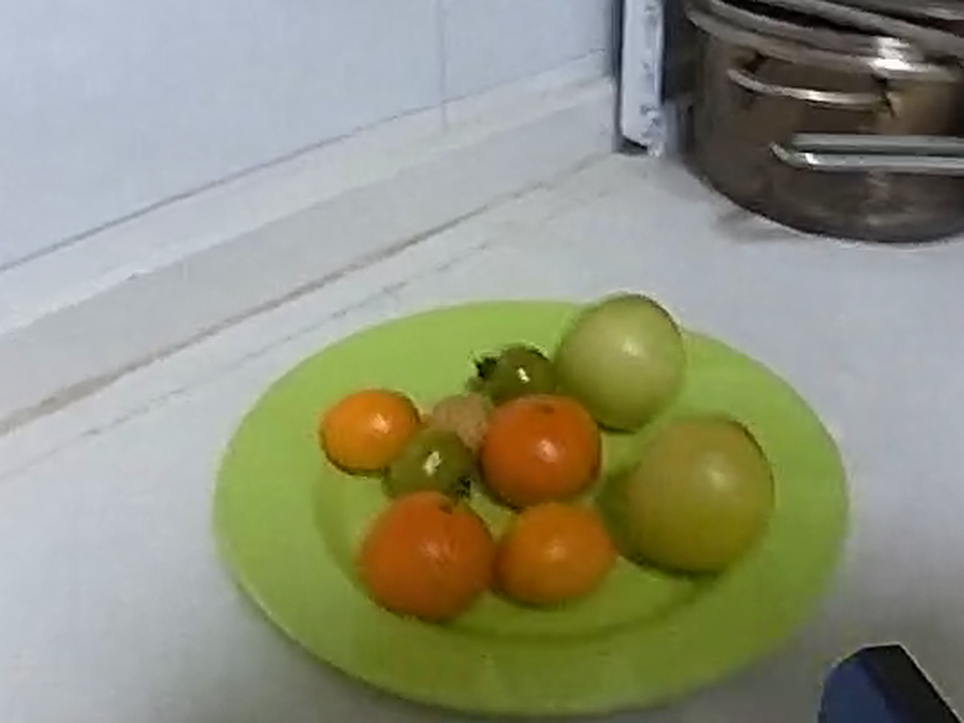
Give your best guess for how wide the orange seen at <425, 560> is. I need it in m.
That'd be about 0.040 m.
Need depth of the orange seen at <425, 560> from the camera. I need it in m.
Somewhere near 0.326 m.
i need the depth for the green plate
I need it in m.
About 0.320 m from the camera.
